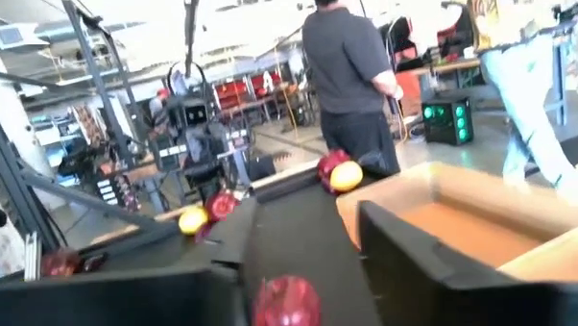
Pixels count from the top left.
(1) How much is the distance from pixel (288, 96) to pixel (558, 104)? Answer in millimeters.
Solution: Approximately 3266 millimeters
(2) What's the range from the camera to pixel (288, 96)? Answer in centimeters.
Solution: Approximately 486.6 centimeters
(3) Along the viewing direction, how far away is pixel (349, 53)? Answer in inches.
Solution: Approximately 51.7 inches
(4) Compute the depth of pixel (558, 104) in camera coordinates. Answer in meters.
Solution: Approximately 3.117 meters
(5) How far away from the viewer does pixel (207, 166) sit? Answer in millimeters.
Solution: Approximately 691 millimeters
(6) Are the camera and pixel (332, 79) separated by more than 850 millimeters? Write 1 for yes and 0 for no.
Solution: 1
